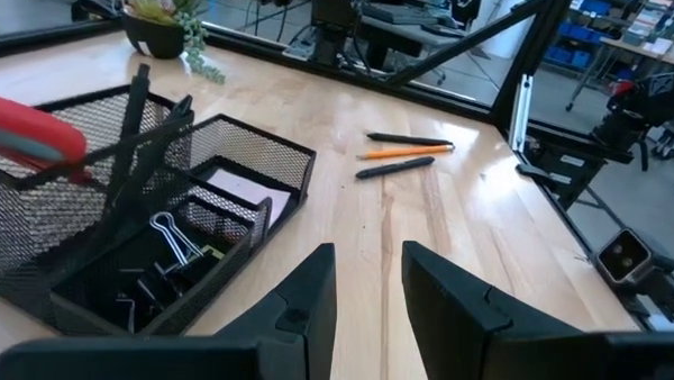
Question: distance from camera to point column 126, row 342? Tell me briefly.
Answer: Roughly 3.5 cm.

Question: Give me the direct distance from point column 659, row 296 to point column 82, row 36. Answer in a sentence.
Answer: I get 77.3 cm.

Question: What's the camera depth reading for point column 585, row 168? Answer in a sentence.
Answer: It's 71.8 cm away.

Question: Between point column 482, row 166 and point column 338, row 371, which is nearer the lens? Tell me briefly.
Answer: Point column 338, row 371.

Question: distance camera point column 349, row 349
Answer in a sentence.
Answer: I'd say 22.1 cm.

